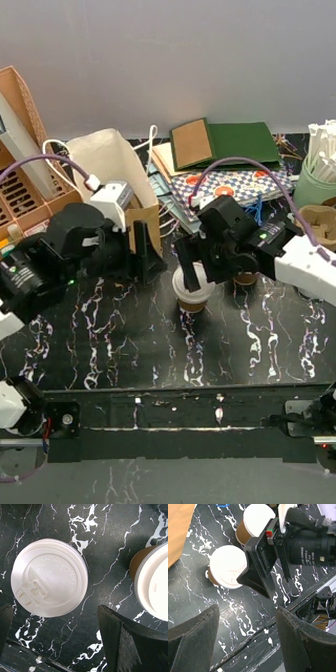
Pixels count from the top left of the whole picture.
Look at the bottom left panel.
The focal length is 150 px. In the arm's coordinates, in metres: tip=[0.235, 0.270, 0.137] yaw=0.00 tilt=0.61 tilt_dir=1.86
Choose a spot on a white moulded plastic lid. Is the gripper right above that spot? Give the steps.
White moulded plastic lid: at (60, 563)
Spot straight below the gripper: (58, 600)
Offset right in the image: about 0.003 m
Offset up in the image: about 0.040 m
Image right, in the arm's axes = (cos(yaw), sin(yaw)) = (cos(0.00), sin(0.00)) = (1.000, 0.000)
Image up, in the arm's axes = (-sin(yaw), cos(yaw)) = (0.000, 1.000)
Move = offset right * image right + offset up * image up = 0.003 * (1.000, 0.000) + 0.040 * (0.000, 1.000) = (0.003, 0.040) m
Target = tip + move = (0.235, 0.270) + (0.003, 0.040) = (0.238, 0.310) m
Length of the move = sqrt(0.003^2 + 0.040^2) = 0.040 m
Lined up (within 0.02 m)? 0.040 >= 0.02, so no
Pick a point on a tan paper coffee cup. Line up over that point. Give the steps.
Tan paper coffee cup: at (50, 577)
Spot straight below the gripper: (58, 600)
Offset right in the image: about -0.009 m
Offset up in the image: about 0.025 m
Image right, in the arm's axes = (cos(yaw), sin(yaw)) = (cos(0.00), sin(0.00)) = (1.000, 0.000)
Image up, in the arm's axes = (-sin(yaw), cos(yaw)) = (0.000, 1.000)
Move = offset right * image right + offset up * image up = -0.009 * (1.000, 0.000) + 0.025 * (0.000, 1.000) = (-0.009, 0.025) m
Target = tip + move = (0.235, 0.270) + (-0.009, 0.025) = (0.226, 0.295) m
Length of the move = sqrt((-0.009)^2 + 0.025^2) = 0.027 m
Lined up before moving (within 0.02 m)? 0.027 >= 0.02, so no
